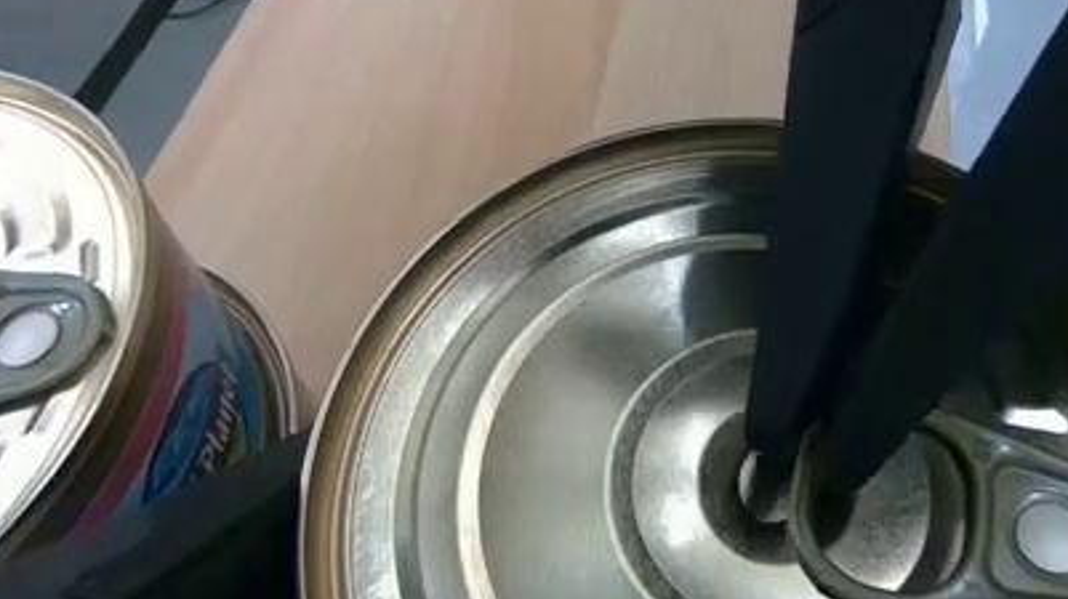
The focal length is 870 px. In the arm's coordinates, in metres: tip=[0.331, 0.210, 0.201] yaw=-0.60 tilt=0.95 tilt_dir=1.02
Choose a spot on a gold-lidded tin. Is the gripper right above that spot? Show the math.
Gold-lidded tin: pixel (728, 491)
Spot straight below the gripper: (737, 434)
Error right in the image ≈ -0.002 m
Error up in the image ≈ -0.017 m
Image right, in the arm's axes = (cos(yaw), sin(yaw)) = (cos(-0.60), sin(-0.60)) = (0.825, -0.565)
Image up, in the arm's axes = (-sin(yaw), cos(yaw)) = (0.565, 0.825)
Move = error right × image right + error up × image up = -0.002 × (0.825, -0.565) + (-0.017) × (0.565, 0.825) = (-0.011, -0.013) m
Goal = tip + move = (0.331, 0.210) + (-0.011, -0.013) = (0.320, 0.197) m
Distance to move = √((-0.011)² + (-0.013)²) = 0.017 m
Lined up (within 0.02 m)? 0.017 < 0.02, so yes
